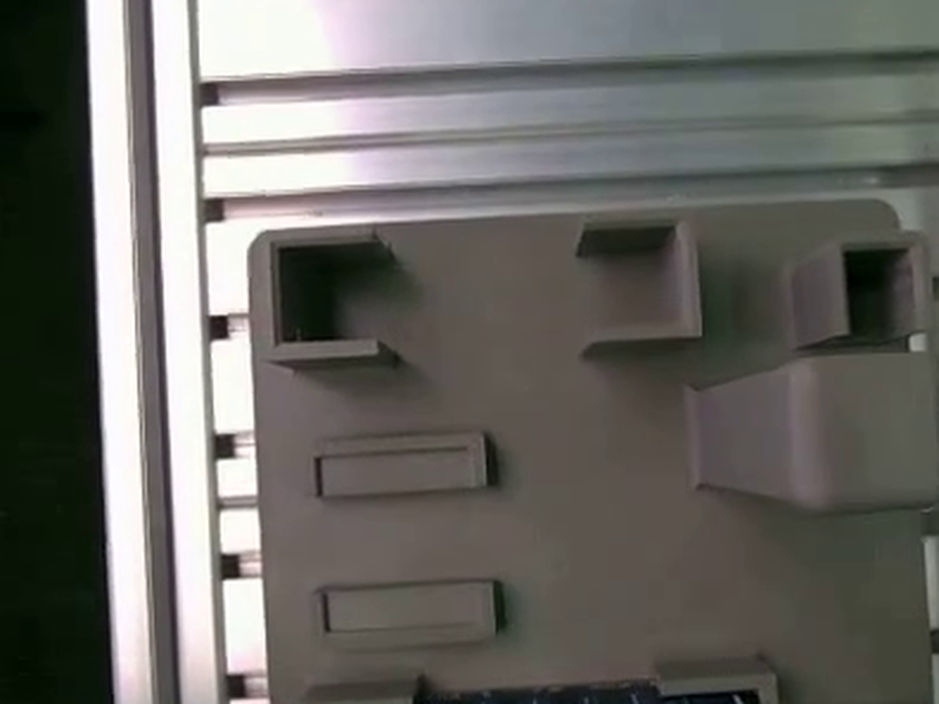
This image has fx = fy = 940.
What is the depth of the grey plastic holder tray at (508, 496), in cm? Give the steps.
True span ≈ 21.6 cm
Edge pixels: (264, 552), (917, 520)
Span in pixels = sqrt((917 - 264)^2 + (552 - 520)^2) = 654 px
Depth = focal length * true span / span in pixels = 940 * 21.6 / 654 = 31.0 cm
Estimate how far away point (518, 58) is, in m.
0.32
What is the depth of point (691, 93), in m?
0.32
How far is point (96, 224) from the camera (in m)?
0.32
